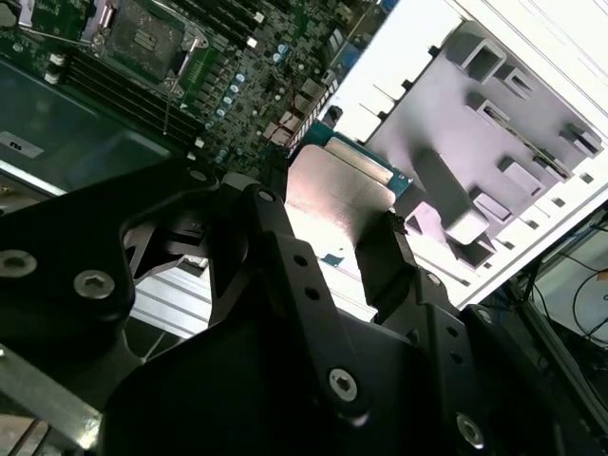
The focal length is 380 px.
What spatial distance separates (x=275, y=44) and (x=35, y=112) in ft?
0.73

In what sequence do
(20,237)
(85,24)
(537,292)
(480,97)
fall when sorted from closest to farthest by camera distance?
(20,237), (85,24), (480,97), (537,292)

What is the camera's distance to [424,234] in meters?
0.49

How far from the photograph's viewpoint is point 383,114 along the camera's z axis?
0.41 metres

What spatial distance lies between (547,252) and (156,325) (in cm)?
125.0

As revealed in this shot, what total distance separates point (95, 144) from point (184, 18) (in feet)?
0.47

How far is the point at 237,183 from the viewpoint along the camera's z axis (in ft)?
0.39

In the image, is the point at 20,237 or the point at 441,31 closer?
the point at 20,237

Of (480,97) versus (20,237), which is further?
(480,97)

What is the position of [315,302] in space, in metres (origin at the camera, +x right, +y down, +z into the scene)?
(0.003, 0.015, 0.077)

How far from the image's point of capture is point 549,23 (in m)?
0.36

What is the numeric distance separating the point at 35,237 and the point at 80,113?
1.207ft

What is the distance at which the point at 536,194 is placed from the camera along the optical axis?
439 millimetres

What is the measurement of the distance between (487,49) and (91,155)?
14.39 inches

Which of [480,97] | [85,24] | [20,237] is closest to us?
[20,237]

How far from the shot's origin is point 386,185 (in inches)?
5.63

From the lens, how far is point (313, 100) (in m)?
0.36

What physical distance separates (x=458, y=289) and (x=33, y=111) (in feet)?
1.79

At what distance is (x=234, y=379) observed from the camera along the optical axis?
0.06 metres

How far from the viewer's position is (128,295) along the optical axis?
0.07m

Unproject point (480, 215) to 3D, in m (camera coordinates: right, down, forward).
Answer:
(0.147, -0.009, 0.310)

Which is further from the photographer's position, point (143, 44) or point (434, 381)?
point (143, 44)

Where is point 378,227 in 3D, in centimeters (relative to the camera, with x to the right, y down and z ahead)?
(3.0, 0.1, 14.9)
